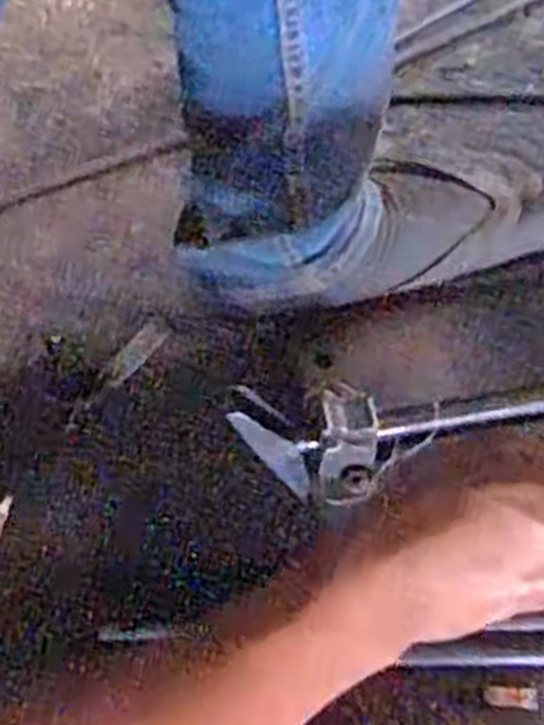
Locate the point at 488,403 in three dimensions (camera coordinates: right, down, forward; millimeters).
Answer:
(138, 26, 613)

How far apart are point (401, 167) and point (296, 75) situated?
202 mm

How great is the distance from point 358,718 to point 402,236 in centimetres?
31.6

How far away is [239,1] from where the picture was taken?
0.409 meters

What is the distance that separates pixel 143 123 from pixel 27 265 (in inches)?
6.08

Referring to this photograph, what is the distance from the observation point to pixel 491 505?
1.161 feet

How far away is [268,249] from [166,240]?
0.227m

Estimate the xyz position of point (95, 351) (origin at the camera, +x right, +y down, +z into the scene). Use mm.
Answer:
(-134, -9, 711)

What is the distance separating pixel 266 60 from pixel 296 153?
0.185 ft

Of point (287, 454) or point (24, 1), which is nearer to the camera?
point (287, 454)

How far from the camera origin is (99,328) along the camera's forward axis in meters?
0.720

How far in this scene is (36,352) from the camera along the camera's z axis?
70.8 cm

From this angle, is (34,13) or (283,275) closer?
(283,275)

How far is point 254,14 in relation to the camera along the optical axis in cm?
41.0

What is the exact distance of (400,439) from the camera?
0.596 meters

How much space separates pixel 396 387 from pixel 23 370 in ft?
0.912

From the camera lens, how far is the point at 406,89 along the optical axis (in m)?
0.790

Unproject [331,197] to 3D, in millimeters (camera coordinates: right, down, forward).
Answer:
(31, -88, 508)

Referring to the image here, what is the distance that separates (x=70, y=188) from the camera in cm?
76.0

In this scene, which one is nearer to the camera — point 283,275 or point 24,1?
point 283,275

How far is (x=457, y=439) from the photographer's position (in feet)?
1.967
